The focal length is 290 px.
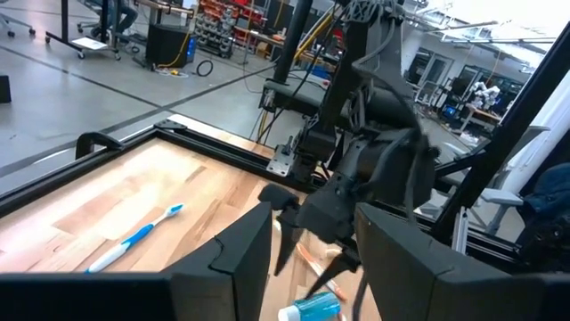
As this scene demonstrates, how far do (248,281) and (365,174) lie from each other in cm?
26.3

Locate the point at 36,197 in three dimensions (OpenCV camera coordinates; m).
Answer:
(-0.365, 0.050, 0.414)

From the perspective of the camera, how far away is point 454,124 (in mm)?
4649

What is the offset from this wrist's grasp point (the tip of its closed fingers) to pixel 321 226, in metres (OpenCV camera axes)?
(0.024, 0.046, 0.186)

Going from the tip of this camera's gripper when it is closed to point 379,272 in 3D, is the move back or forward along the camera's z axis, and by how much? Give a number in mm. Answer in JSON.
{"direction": "back", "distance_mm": 26}

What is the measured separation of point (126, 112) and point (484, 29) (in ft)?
16.109

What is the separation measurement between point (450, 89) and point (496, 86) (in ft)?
2.088

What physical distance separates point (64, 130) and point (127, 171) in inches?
78.84

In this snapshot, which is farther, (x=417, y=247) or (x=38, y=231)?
(x=38, y=231)

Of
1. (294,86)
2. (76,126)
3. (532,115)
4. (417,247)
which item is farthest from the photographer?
(76,126)

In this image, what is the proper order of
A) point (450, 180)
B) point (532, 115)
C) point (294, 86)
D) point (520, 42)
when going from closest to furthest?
1. point (532, 115)
2. point (450, 180)
3. point (294, 86)
4. point (520, 42)

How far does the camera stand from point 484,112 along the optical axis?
445.7 centimetres

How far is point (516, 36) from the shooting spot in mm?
4149

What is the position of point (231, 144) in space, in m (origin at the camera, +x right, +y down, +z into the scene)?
(-0.150, -0.051, 0.768)

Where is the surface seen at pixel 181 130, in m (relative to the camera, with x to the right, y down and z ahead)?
(-0.269, -0.082, 0.730)

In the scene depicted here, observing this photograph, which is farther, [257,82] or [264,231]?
[257,82]

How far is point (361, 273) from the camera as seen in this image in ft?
1.649

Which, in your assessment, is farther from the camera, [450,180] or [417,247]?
[450,180]

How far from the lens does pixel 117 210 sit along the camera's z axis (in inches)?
17.60

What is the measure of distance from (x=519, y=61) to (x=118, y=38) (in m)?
5.742

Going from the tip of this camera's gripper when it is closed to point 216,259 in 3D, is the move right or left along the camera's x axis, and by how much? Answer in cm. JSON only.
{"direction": "left", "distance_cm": 2.6}

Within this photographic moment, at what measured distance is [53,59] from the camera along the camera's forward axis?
10.162ft

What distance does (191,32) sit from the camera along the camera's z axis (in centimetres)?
412.5

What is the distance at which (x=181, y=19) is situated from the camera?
180.74 inches

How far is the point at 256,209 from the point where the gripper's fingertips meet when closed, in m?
0.023

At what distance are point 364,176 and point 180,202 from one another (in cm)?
34.1

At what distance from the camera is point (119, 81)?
10.417 ft
